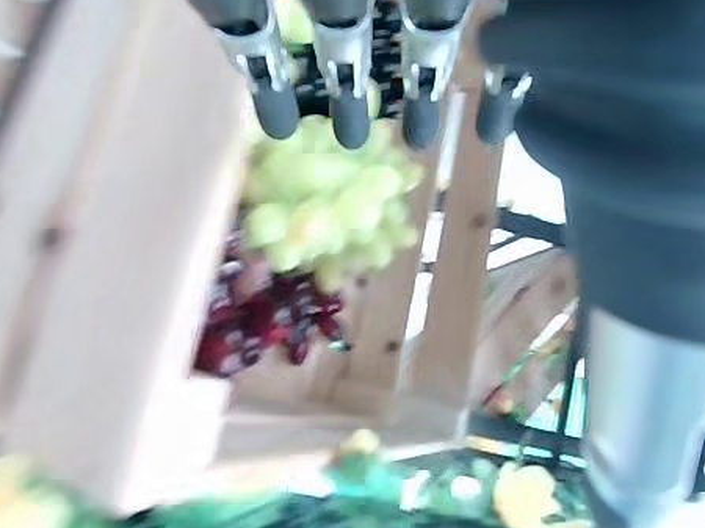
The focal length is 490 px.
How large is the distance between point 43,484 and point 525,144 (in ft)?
0.596

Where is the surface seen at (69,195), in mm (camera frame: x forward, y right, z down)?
(155, -83, -20)

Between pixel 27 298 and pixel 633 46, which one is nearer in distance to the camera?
pixel 633 46

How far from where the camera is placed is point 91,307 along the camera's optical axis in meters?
0.144

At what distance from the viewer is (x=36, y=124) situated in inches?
6.50

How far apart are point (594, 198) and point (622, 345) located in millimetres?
24

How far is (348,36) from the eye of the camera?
0.423 ft

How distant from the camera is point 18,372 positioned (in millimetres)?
147

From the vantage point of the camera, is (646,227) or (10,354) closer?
(646,227)

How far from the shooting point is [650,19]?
0.140 feet

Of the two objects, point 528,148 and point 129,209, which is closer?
point 528,148

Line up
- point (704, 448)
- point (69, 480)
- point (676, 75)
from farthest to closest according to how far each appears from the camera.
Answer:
point (69, 480)
point (704, 448)
point (676, 75)

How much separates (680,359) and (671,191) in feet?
0.088

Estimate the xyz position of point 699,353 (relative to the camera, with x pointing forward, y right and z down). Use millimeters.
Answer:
(61, 46, 12)

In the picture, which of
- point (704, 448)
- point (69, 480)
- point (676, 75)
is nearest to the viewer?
point (676, 75)

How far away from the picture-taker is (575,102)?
54mm

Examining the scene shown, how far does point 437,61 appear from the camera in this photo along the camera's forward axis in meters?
0.134

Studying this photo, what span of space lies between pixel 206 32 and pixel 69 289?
0.278 ft

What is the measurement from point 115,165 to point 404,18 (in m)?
0.093

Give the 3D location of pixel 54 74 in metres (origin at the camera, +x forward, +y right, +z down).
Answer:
(0.169, -0.094, -0.060)

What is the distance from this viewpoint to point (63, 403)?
14.1 centimetres

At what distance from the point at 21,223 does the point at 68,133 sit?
0.099ft

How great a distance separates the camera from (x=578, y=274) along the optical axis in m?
0.069
